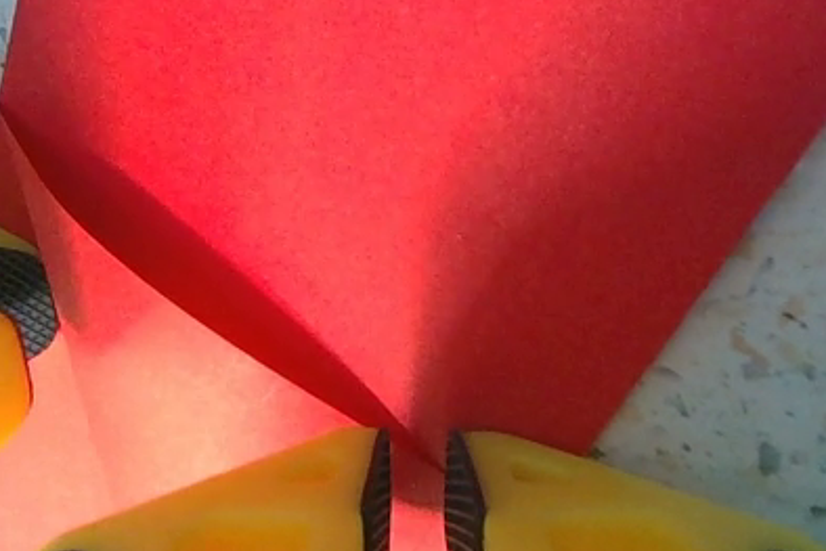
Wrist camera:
The gripper tips — how far from the paper seen at (x=470, y=9)?
(A) 9.9 cm
(B) 5.1 cm
(C) 19.1 cm
(B)
